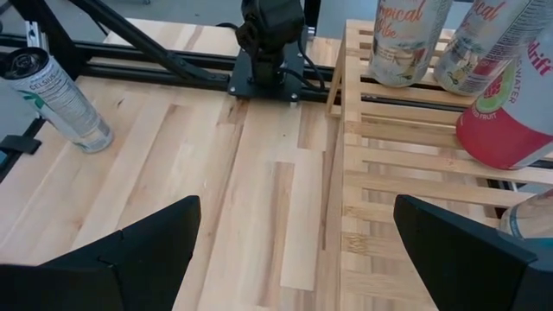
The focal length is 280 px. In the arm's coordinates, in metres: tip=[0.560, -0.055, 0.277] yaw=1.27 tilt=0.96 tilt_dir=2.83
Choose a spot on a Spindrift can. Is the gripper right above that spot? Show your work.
Spindrift can: pixel (504, 22)
Spot straight below the gripper: (279, 301)
Error right in the picture ≈ 0.172 m
Error up in the picture ≈ 0.165 m
Picture right, in the arm's axes = (cos(yaw), sin(yaw)) = (cos(1.27), sin(1.27)) = (0.296, 0.955)
Picture up, in the arm's axes = (-sin(yaw), cos(yaw)) = (-0.955, 0.296)
Move = error right · picture right + error up · picture up = 0.172 · (0.296, 0.955) + 0.165 · (-0.955, 0.296) = (-0.107, 0.213) m
Target = tip + move = (0.560, -0.055) + (-0.107, 0.213) = (0.453, 0.158) m
Distance to move = √((-0.107)² + 0.213²) = 0.238 m
Lined up (within 0.02 m)? 0.238 ≥ 0.02, so no
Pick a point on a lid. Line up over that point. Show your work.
Lid: pixel (26, 60)
Spot straight below the gripper: (279, 301)
Error right in the picture ≈ -0.300 m
Error up in the picture ≈ 0.229 m
Picture right, in the arm's axes = (cos(yaw), sin(yaw)) = (cos(1.27), sin(1.27)) = (0.296, 0.955)
Picture up, in the arm's axes = (-sin(yaw), cos(yaw)) = (-0.955, 0.296)
Move = error right · picture right + error up · picture up = -0.300 · (0.296, 0.955) + 0.229 · (-0.955, 0.296) = (-0.307, -0.219) m
Target = tip + move = (0.560, -0.055) + (-0.307, -0.219) = (0.253, -0.274) m
Distance to move = √((-0.307)² + (-0.219)²) = 0.377 m
Lined up before moving (within 0.02 m)? 0.377 ≥ 0.02, so no
